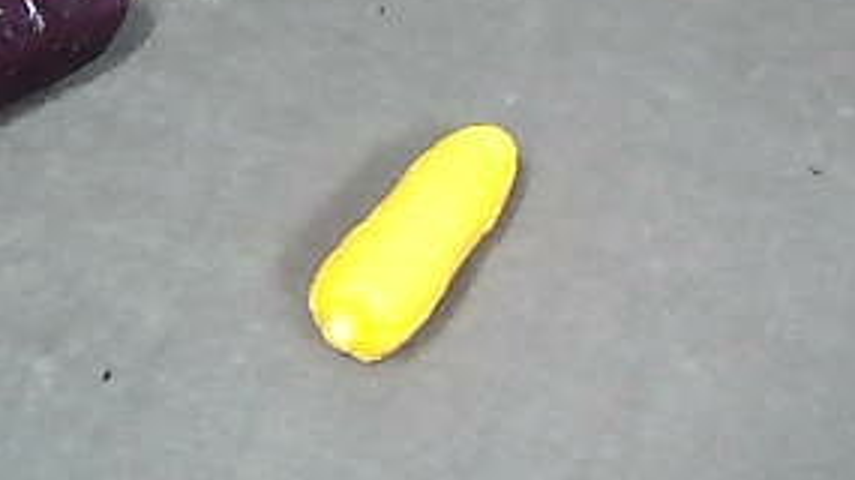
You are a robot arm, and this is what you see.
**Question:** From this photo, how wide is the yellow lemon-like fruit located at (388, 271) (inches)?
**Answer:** 1.6

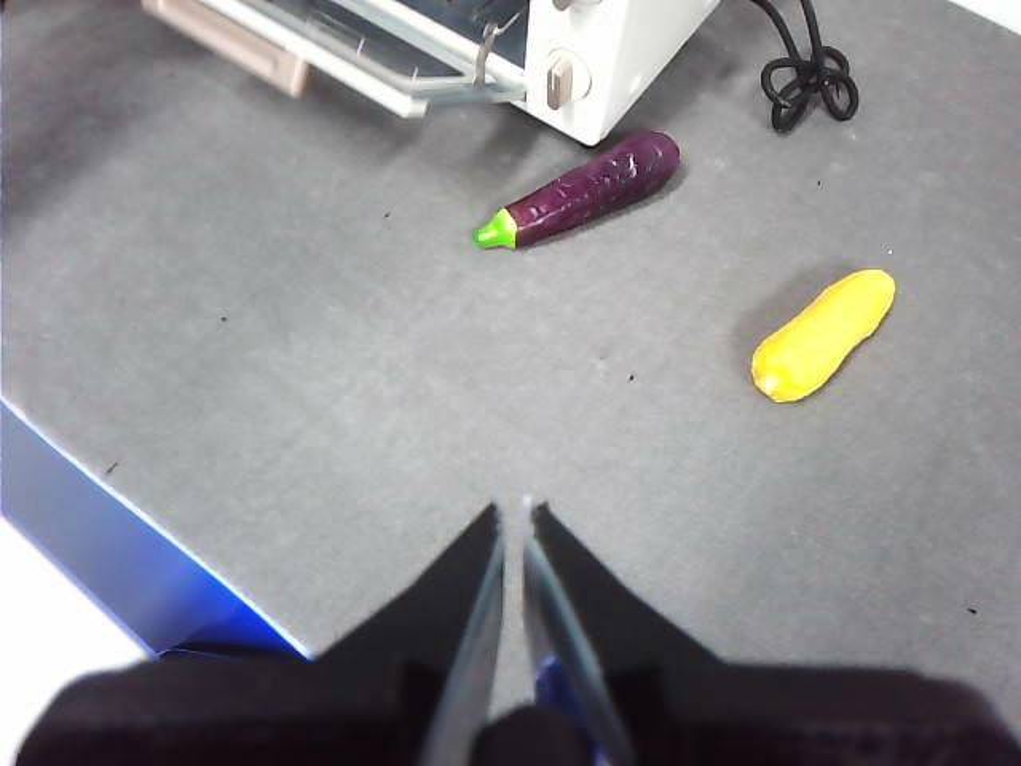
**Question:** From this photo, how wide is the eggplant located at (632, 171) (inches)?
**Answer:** 1.5

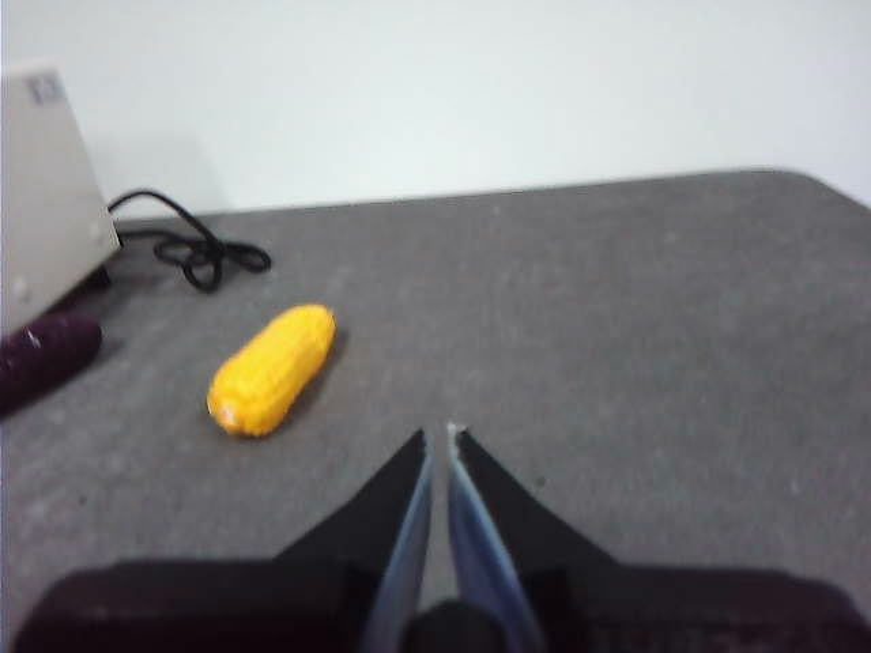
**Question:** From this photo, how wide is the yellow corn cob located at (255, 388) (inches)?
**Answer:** 1.7

